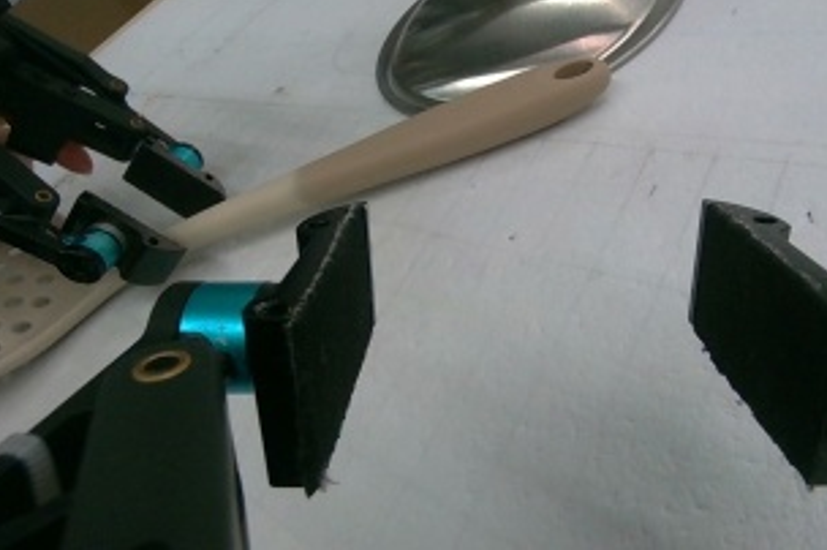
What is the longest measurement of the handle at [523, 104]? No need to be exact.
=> 7in
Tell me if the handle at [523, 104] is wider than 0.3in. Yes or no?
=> yes
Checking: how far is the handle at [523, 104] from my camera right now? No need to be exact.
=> 8in
